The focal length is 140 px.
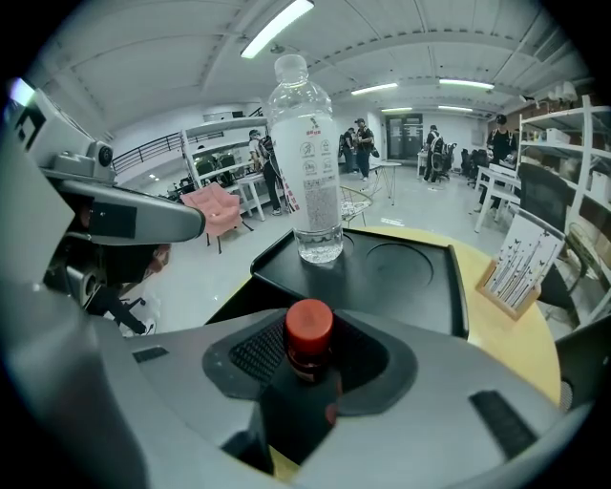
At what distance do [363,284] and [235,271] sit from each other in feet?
5.574

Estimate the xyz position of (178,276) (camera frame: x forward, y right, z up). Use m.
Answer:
(1.602, -1.863, -0.515)

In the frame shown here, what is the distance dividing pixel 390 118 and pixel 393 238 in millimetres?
6526

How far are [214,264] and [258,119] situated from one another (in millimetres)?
2950

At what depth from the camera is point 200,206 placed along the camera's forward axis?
1.896 meters

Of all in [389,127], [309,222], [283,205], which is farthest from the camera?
[389,127]

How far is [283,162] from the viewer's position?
127mm

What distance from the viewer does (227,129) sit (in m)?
2.417

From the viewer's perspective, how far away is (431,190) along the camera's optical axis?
2672 millimetres

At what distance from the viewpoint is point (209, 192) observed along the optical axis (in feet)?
6.705

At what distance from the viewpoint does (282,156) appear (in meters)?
0.123

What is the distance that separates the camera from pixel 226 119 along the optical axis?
1967 mm

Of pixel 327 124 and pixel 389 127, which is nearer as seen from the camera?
pixel 327 124

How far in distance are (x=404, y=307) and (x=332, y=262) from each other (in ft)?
0.323

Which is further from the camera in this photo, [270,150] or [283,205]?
[283,205]

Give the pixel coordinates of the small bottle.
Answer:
(309, 332)

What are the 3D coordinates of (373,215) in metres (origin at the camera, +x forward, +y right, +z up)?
(2.090, 0.989, 0.383)

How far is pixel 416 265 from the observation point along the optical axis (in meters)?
0.154
